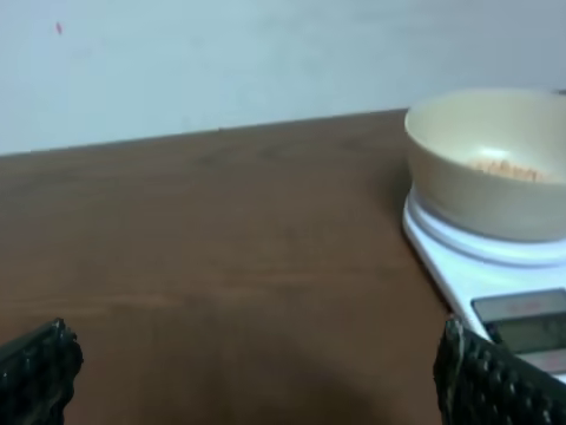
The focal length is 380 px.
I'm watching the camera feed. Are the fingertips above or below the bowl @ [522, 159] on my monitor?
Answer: In the photo, the fingertips are below the bowl @ [522, 159].
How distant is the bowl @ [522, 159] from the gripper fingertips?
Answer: The fingertips are 36.2 cm from the bowl @ [522, 159].
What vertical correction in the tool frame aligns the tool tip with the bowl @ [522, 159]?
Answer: In the end effector's frame, the vertical correction needed to align with the bowl @ [522, 159] is 3.8 cm down.
